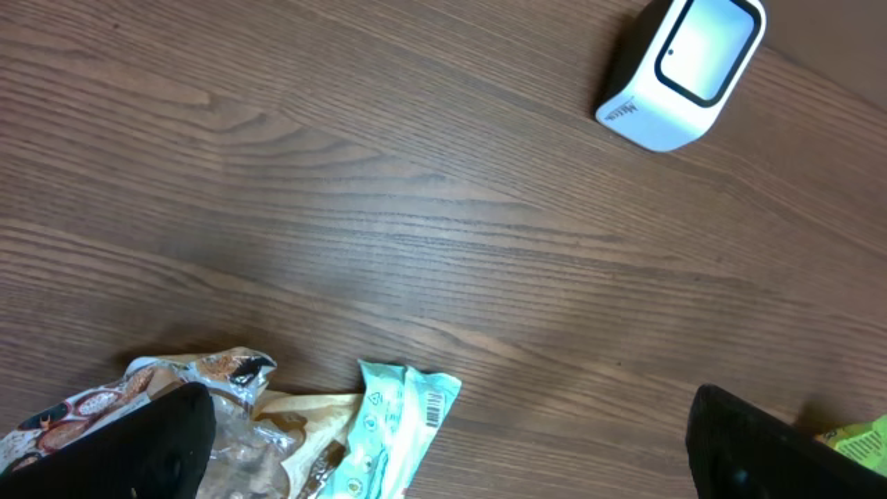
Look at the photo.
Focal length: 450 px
Q1. What would it take, sideways and vertically, for the arm to point at the small white barcode scanner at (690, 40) (inches)?
A1. Right 7.9 inches; up 2.6 inches.

Q2. fingertips to the small white barcode scanner, forward component along the gripper's axis only (inches)?
A2. 13.1 inches.

Q3. How deep is the pale green packet at (408, 397) relative to the fingertips, in the gripper's pointing direction (inches)?
A3. 6.8 inches.

Q4. Is the pale green packet at (408, 397) to the gripper's left or to its right?
A4. Left.

